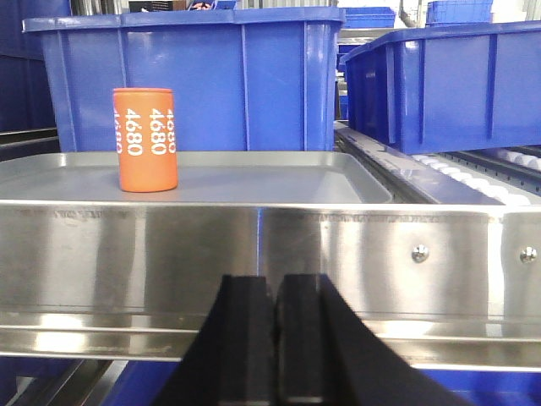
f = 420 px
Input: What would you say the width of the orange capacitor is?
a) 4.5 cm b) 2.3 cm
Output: a)
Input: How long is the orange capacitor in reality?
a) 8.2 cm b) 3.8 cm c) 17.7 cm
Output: a)
